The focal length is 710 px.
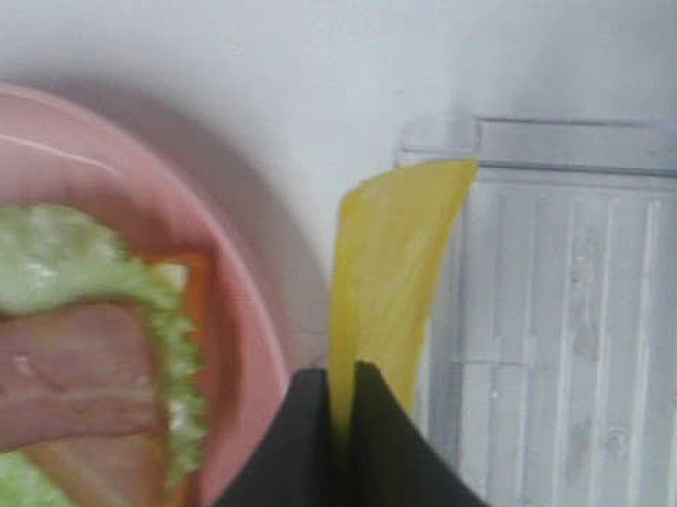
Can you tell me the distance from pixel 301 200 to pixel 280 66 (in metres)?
0.04

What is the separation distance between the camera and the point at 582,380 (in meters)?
0.23

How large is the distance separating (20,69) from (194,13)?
6.8 centimetres

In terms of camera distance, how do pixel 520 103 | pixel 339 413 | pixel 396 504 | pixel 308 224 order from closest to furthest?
pixel 396 504
pixel 339 413
pixel 520 103
pixel 308 224

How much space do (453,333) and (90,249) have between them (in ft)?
0.39

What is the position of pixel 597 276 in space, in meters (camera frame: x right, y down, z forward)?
(0.079, 0.007, 0.221)

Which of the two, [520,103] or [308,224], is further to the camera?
[308,224]

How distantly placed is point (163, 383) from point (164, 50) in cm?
11.0

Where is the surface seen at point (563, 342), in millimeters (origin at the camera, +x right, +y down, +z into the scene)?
(70, 28, 226)

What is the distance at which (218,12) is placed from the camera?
232mm

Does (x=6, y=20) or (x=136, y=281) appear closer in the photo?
(x=136, y=281)

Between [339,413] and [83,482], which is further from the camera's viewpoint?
[83,482]

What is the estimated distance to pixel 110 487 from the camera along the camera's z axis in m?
0.23

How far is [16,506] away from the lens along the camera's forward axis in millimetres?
243

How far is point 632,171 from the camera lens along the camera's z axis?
214mm

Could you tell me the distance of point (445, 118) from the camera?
8.70 inches

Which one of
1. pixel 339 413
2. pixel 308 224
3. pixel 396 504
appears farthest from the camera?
pixel 308 224

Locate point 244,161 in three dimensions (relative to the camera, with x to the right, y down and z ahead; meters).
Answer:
(-0.032, -0.031, 0.238)

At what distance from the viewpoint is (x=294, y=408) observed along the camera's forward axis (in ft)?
0.33

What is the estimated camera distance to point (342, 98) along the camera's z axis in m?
0.23

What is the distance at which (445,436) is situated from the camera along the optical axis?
23.8 cm

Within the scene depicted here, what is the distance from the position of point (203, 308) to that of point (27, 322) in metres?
0.06
